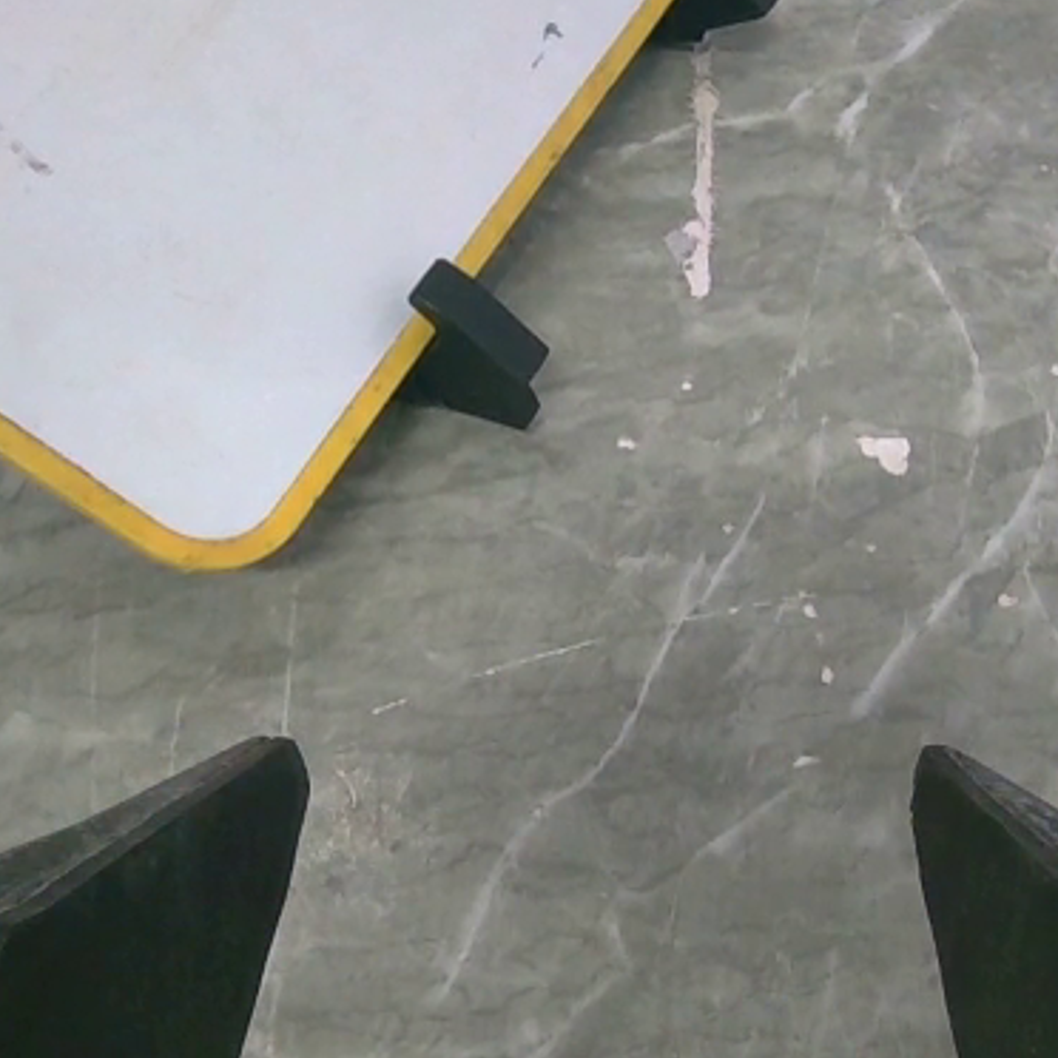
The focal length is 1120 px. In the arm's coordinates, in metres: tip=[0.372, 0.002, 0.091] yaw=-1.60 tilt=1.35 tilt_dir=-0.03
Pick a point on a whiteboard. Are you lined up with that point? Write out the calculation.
Whiteboard: at (123, 203)
Where the gripper would land if lowered vertically: (645, 920)
Error right in the picture ~ -0.106 m
Error up in the picture ~ 0.122 m
Picture right, in the arm's axes = (cos(yaw), sin(yaw)) = (cos(-1.60), sin(-1.60)) = (-0.029, -1.000)
Picture up, in the arm's axes = (-sin(yaw), cos(yaw)) = (1.000, -0.029)
Move = error right * picture right + error up * picture up = -0.106 * (-0.029, -1.000) + 0.122 * (1.000, -0.029) = (0.125, 0.102) m
Goal = tip + move = (0.372, 0.002) + (0.125, 0.102) = (0.497, 0.104) m
Distance to move = sqrt(0.125**2 + 0.102**2) = 0.161 m
Lined up (within 0.02 m)? 0.161 >= 0.02, so no
